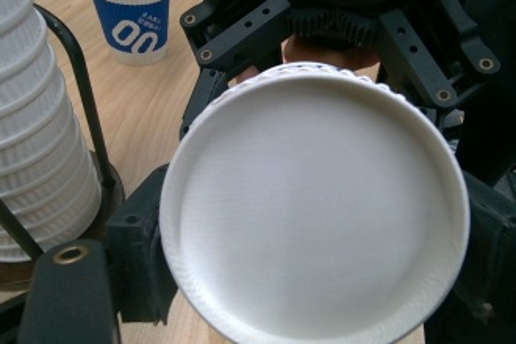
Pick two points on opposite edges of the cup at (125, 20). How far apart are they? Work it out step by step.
Physical span ≈ 6.4 cm
Opposite edges: (99, 20), (168, 20)
Span in pixels = 168 − 99 = 69 px
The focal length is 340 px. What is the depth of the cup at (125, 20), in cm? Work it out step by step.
Distance from the camera = focal length × physical span / span in pixels = 340 × 6.4 / 69 = 31.5 cm
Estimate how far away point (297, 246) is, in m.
0.07
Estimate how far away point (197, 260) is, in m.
0.07
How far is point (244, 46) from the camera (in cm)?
14.5
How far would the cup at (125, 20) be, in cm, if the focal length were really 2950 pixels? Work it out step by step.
Distance from the camera = focal length × physical span / span in pixels = 2950 × 6.4 / 69 = 273.6 cm
